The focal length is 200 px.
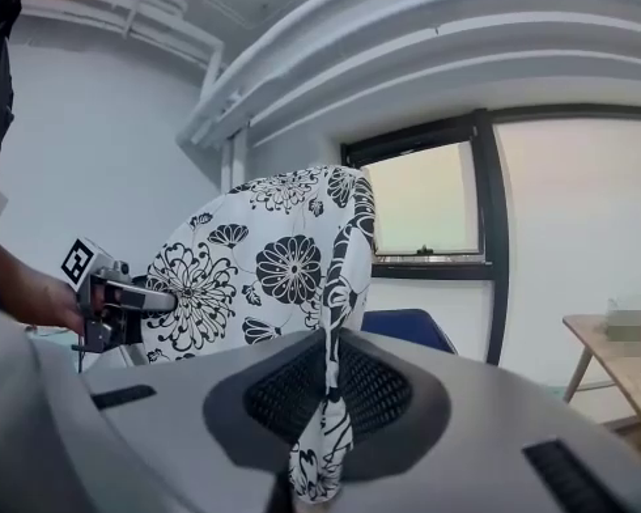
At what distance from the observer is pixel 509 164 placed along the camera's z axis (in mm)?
507

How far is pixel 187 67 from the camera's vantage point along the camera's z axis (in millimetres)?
617

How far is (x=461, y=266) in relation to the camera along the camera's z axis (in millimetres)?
775

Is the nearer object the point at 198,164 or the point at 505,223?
the point at 505,223

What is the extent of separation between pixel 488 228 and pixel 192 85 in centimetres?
148.9

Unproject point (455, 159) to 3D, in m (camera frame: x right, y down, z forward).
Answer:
(0.565, -0.395, 0.650)

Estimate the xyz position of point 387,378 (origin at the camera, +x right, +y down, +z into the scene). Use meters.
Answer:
(0.026, 0.051, 0.073)

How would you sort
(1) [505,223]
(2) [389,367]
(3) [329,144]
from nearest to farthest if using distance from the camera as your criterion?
(2) [389,367] < (1) [505,223] < (3) [329,144]

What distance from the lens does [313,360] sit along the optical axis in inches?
3.94

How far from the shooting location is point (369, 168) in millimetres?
847

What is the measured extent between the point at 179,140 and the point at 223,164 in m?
0.38

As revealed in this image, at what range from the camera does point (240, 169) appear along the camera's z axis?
0.77 meters

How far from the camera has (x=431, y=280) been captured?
886mm

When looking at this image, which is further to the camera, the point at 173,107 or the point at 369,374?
the point at 173,107

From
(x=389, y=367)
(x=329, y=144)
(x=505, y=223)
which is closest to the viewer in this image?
(x=389, y=367)

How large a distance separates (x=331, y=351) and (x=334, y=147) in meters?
0.94

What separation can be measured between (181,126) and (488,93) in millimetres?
1399

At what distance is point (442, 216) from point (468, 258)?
240 millimetres

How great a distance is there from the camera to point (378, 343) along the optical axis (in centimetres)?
9.6

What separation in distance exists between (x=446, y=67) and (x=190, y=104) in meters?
1.14

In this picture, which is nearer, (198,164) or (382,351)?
(382,351)

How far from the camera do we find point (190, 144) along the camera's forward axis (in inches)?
32.14

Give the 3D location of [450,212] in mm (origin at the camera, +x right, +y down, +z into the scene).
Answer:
(582, -184, 761)
